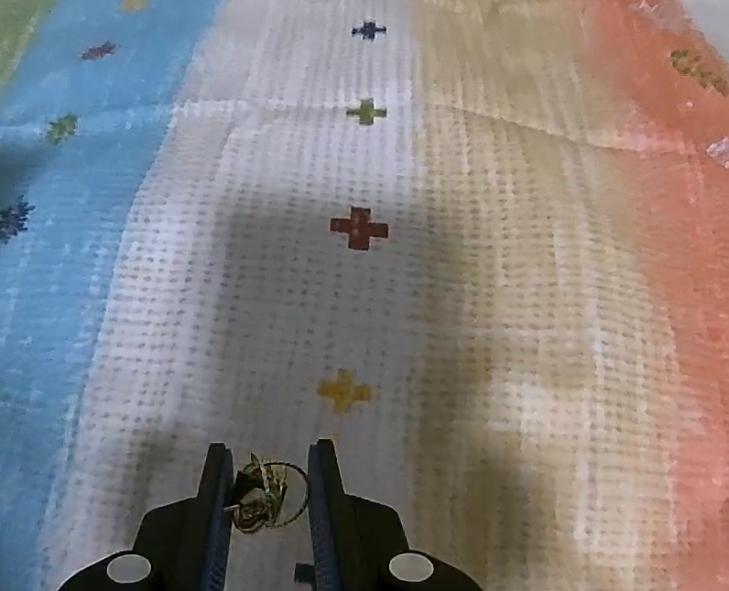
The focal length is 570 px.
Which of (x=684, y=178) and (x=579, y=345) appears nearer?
(x=579, y=345)

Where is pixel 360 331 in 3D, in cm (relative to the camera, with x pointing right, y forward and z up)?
(-0.1, 18.0, -1.1)

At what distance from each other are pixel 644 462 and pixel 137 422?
16.4 centimetres

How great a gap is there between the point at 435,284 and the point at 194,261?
83 millimetres

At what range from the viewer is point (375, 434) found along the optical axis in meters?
0.164

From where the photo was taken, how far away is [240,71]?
242 mm

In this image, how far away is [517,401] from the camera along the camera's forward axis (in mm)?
171

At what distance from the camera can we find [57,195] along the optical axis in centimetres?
20.7

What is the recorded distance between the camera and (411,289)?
187 millimetres

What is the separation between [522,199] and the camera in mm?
207

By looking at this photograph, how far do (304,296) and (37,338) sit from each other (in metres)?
0.097

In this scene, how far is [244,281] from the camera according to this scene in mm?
187

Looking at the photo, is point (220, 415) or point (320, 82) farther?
point (320, 82)

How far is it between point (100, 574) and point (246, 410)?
9.8cm

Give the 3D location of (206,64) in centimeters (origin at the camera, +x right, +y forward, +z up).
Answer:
(-7.2, 24.7, 11.2)

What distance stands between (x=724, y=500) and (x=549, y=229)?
0.118 metres

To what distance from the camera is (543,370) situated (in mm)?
175

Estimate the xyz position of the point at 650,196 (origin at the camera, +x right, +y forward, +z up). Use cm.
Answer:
(12.2, 21.5, 4.3)

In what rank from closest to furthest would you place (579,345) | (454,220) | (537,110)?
1. (579,345)
2. (454,220)
3. (537,110)

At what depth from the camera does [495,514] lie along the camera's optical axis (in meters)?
0.153

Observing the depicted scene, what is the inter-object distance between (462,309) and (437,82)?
113mm

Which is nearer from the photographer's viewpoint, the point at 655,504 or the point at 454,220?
the point at 655,504

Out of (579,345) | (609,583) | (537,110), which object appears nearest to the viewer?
(609,583)
